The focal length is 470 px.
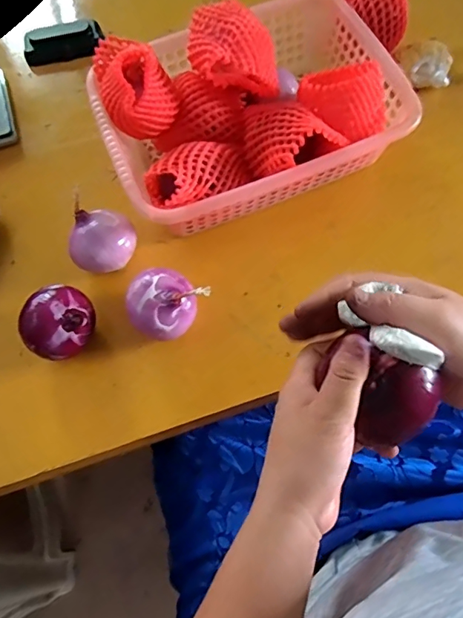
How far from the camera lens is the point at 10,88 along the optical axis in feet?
2.035

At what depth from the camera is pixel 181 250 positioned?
1.717 ft

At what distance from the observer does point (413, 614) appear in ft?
0.598

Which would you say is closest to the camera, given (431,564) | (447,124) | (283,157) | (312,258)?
(431,564)

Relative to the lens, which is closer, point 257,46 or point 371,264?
point 257,46

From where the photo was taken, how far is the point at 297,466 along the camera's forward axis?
0.876 ft

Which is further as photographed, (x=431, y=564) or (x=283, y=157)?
(x=283, y=157)

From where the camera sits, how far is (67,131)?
0.586 meters

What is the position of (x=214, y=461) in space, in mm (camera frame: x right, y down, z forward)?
(-17, 153, 472)

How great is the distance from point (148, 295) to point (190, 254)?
9.5 centimetres

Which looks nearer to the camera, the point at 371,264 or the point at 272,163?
the point at 272,163

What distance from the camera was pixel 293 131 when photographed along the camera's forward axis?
461mm

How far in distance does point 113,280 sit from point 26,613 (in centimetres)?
58.7

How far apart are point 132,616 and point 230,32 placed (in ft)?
2.869

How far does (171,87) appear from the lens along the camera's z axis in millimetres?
498

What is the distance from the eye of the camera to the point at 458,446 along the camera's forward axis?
0.452 m

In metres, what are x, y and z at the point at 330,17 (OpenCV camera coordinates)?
(0.116, -0.343, 0.554)

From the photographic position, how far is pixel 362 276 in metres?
0.310

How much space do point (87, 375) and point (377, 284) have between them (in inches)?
12.09

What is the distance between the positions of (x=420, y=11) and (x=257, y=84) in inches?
12.58

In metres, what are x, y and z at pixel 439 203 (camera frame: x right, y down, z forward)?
(0.237, -0.120, 0.537)

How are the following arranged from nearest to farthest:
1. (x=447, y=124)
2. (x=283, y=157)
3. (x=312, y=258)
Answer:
(x=283, y=157) → (x=312, y=258) → (x=447, y=124)

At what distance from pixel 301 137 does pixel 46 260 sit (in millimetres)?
304
